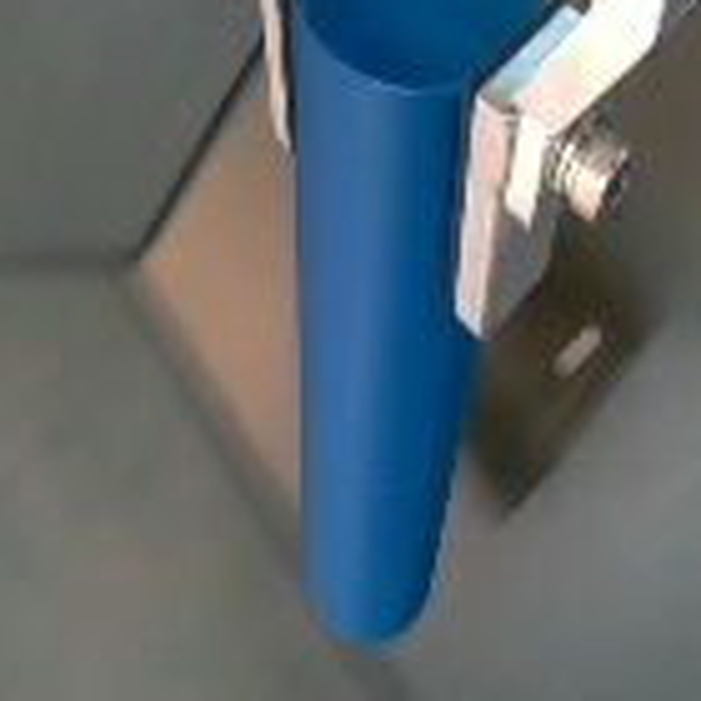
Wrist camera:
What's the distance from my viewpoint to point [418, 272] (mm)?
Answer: Approximately 136 mm.
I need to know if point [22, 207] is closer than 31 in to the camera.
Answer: Yes.
